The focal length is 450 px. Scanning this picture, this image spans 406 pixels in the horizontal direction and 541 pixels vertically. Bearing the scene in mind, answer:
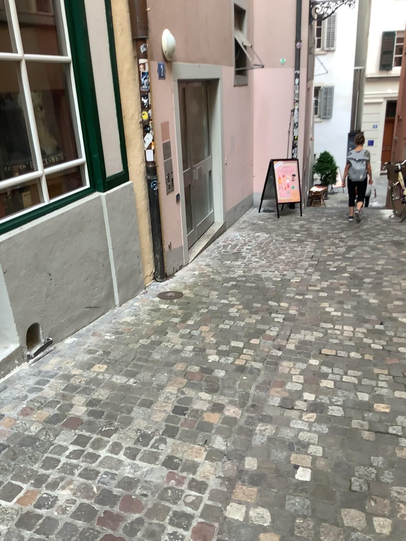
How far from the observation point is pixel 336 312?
13.7 feet

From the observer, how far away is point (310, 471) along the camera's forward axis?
2133 mm

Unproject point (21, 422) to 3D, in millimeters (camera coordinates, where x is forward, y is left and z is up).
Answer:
(2438, 984, -860)

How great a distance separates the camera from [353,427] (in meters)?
2.46

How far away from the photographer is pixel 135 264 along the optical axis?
448 cm

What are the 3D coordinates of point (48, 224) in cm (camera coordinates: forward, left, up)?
(314, 107, 28)

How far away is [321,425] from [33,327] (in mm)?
1955

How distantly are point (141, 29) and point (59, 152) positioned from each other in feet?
4.77

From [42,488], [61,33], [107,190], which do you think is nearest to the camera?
[42,488]

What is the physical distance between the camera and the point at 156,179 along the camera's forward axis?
15.4 feet

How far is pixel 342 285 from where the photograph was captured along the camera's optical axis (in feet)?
16.1

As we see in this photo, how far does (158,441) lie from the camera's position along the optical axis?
2326mm

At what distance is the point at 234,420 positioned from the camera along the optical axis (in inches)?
99.2

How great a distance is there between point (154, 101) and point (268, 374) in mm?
2914

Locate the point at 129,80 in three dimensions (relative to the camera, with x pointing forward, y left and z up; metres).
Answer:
(3.90, 0.64, 1.60)

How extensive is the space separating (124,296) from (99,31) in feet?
7.56

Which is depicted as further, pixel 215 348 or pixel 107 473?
pixel 215 348

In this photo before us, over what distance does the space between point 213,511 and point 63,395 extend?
3.98 ft

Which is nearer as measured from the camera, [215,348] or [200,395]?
[200,395]

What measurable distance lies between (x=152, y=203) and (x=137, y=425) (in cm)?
273

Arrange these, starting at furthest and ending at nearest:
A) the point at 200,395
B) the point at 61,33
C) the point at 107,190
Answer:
the point at 107,190 > the point at 61,33 > the point at 200,395

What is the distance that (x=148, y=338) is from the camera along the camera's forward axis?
3.57 m

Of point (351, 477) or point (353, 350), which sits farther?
point (353, 350)
